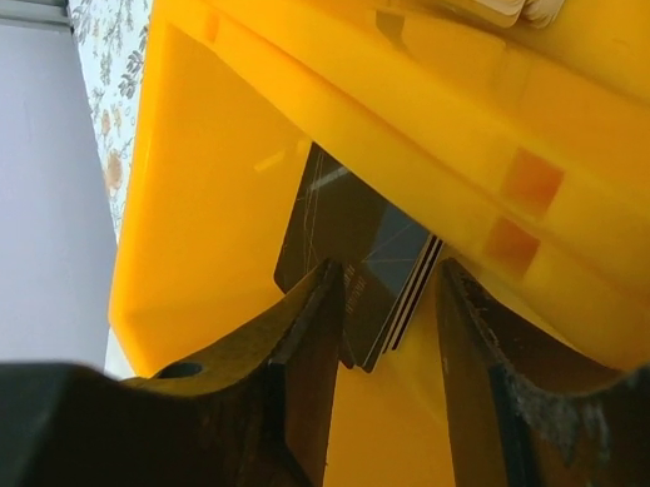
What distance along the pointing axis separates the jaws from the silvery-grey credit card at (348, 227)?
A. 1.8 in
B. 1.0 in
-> B.
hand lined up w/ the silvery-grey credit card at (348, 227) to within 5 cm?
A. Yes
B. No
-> A.
